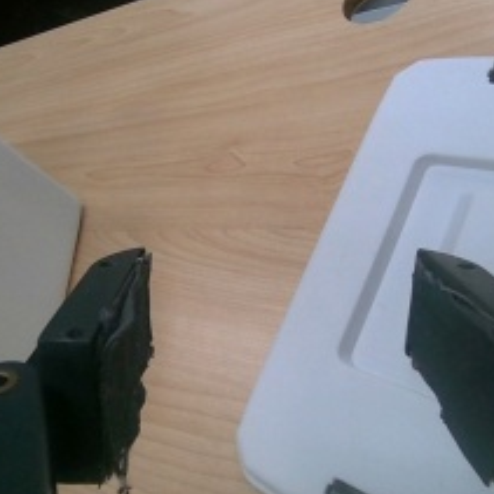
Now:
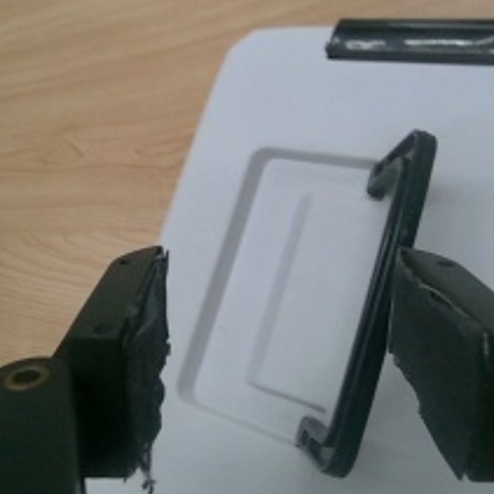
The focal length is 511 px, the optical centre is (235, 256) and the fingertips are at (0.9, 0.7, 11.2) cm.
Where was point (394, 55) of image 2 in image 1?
out of view
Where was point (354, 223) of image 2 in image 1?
out of view
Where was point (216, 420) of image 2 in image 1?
[375, 382]
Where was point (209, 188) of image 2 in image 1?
[373, 187]
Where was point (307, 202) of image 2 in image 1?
[468, 201]
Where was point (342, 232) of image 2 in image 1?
out of view
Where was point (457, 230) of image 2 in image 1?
out of view
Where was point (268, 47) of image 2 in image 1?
[432, 74]
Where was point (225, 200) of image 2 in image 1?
[389, 197]
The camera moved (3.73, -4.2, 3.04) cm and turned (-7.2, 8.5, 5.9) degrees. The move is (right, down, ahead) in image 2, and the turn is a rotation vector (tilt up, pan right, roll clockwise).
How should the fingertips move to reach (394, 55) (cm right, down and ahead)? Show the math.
Match in image 1: out of view, so can't triangulate
Estimated depth ≈ 20.6 cm
Right of the camera = (x - centre x) × depth / focal length = (394 - 235) × 20.6 / 511 = 6.4 cm
Down from the camera = (y - centre y) × depth / focal length = (55 - 256) × 20.6 / 511 = -8.1 cm
From the fingertips = (right, down, depth) - fingertips = (6.4, -8.1, 20.6) - (0.9, 0.7, 11.2) = (5.5, -8.8, 9.4) cm
Between the fingers? no
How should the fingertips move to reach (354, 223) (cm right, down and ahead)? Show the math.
Match in image 1: out of view, so can't triangulate
Estimated depth ≈ 19.6 cm
Right of the camera = (x - centre x) × depth / focal length = (354 - 235) × 19.6 / 511 = 4.6 cm
Down from the camera = (y - centre y) × depth / focal length = (223 - 256) × 19.6 / 511 = -1.3 cm
From the fingertips = (right, down, depth) - fingertips = (4.6, -1.3, 19.6) - (0.9, 0.7, 11.2) = (3.7, -2.0, 8.4) cm
Between the fingers? no
